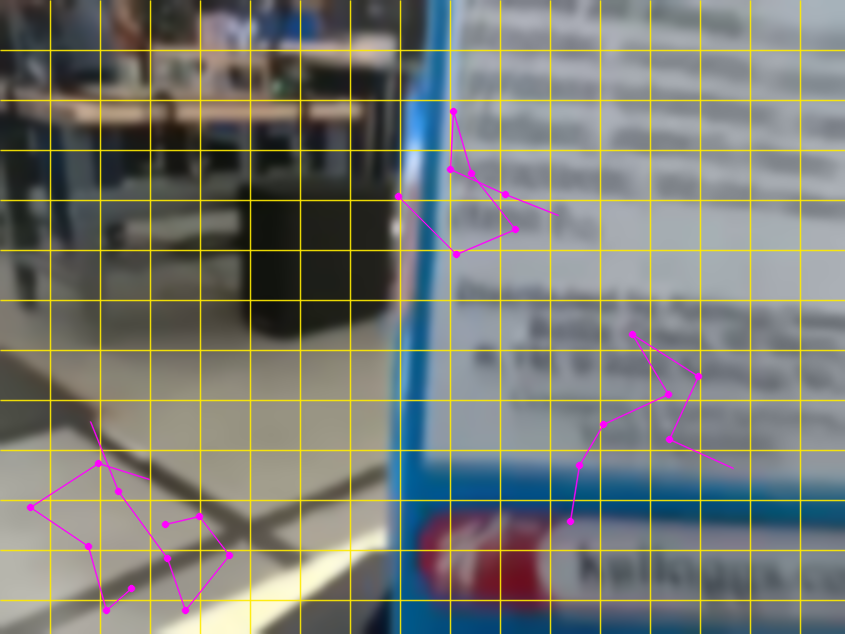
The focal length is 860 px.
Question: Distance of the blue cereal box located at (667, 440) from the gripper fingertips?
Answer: 5.1cm.

